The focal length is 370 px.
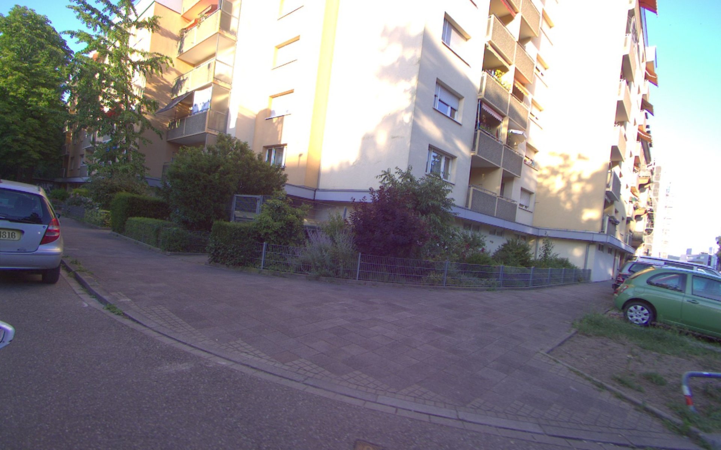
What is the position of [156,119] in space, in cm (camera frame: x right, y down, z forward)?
(-1373, -743, 2468)

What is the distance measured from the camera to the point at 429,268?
11689 millimetres

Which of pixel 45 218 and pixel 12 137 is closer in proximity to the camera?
pixel 45 218

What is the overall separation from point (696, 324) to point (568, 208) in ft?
56.0

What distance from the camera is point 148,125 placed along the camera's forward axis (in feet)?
73.2

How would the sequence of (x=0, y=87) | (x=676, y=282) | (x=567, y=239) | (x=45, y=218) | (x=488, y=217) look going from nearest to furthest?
(x=45, y=218) < (x=676, y=282) < (x=488, y=217) < (x=567, y=239) < (x=0, y=87)

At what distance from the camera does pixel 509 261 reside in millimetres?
17820

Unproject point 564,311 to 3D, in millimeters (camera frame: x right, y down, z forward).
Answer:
(5175, 1875, 9490)

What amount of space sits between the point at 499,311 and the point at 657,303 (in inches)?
155

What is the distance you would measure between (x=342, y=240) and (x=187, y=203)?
566 centimetres

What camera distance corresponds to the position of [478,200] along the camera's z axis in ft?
61.3

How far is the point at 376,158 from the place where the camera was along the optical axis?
16.2m

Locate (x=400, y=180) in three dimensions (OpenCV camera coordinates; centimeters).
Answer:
(155, -212, 1506)

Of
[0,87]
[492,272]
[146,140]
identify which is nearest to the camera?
[492,272]

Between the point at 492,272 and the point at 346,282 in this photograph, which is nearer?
the point at 346,282

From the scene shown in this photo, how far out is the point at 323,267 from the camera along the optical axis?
9.45 m

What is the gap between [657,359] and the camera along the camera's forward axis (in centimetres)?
607

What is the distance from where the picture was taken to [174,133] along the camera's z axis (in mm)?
24089

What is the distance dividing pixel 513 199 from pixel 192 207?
59.9 ft

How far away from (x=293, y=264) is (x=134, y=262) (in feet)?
13.1

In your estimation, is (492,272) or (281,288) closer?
(281,288)

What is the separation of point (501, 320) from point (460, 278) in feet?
14.4

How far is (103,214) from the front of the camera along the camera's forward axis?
17.1m
